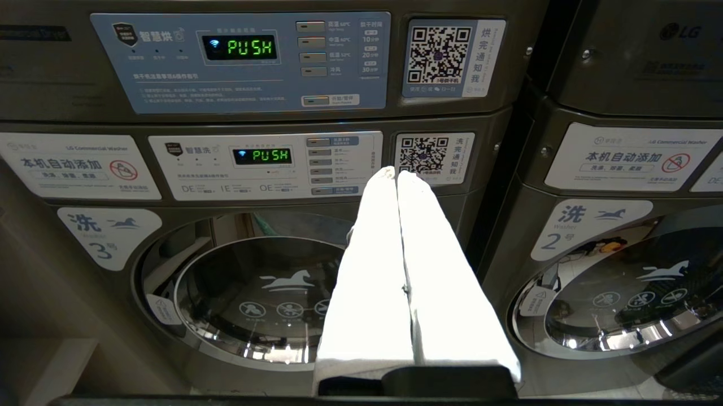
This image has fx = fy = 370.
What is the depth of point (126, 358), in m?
0.914
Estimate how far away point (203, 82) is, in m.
0.396
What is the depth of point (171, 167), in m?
0.476
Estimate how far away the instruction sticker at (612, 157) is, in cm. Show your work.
Real size ≈ 19.8 cm
Edges: (556, 155), (700, 161)
Apparent size = √((700 − 556)² + (161 − 155)²) = 144 px
Distance = focal length × real size ÷ apparent size = 370 × 19.8 ÷ 144 = 50.9 cm
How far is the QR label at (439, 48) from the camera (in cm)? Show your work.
Real size ≈ 6.1 cm
Edges: (439, 26), (439, 83)
Apparent size = 83 − 26 = 57 px
Distance = focal length × real size ÷ apparent size = 370 × 6.1 ÷ 57 = 39.6 cm
